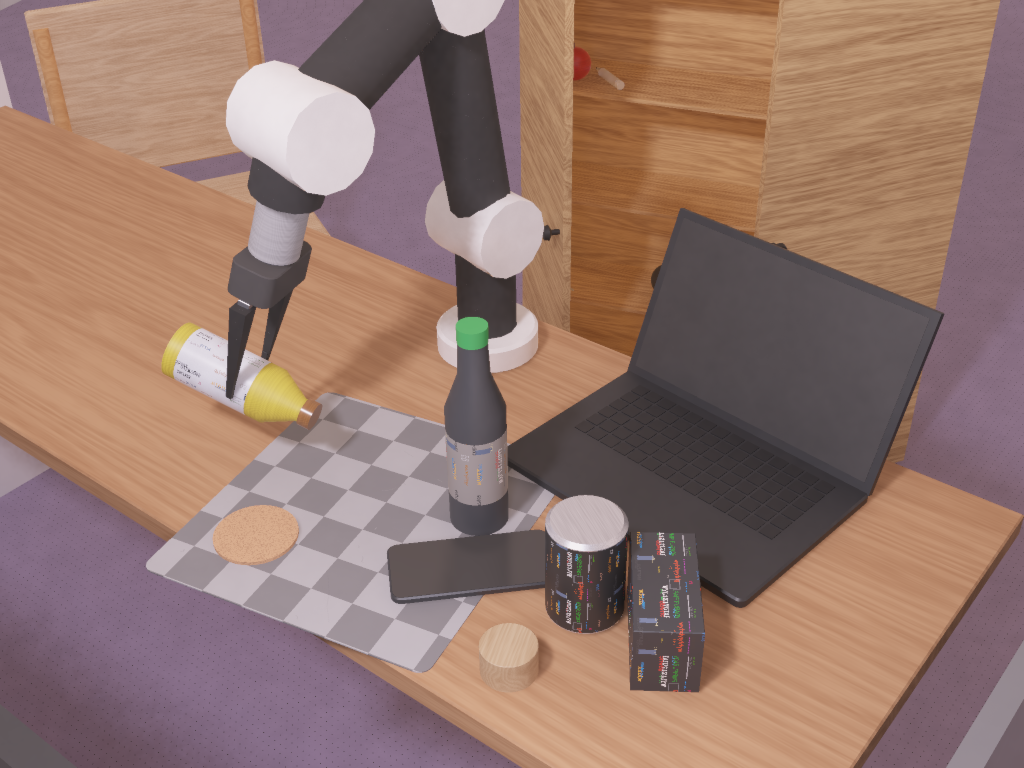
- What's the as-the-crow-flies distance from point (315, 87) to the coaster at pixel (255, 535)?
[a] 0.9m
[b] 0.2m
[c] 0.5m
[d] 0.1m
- [c] 0.5m
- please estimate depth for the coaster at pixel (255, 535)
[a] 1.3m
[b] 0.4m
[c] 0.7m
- [a] 1.3m
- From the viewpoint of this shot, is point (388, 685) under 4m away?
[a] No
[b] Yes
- [b] Yes
